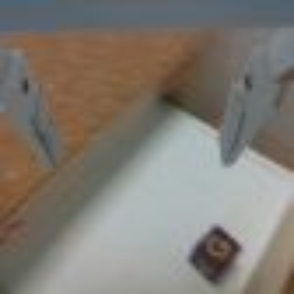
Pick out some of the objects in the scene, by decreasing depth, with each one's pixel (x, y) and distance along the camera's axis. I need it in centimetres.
- white box: [134, 208], 39.4 cm
- purple letter cube: [215, 250], 34.6 cm

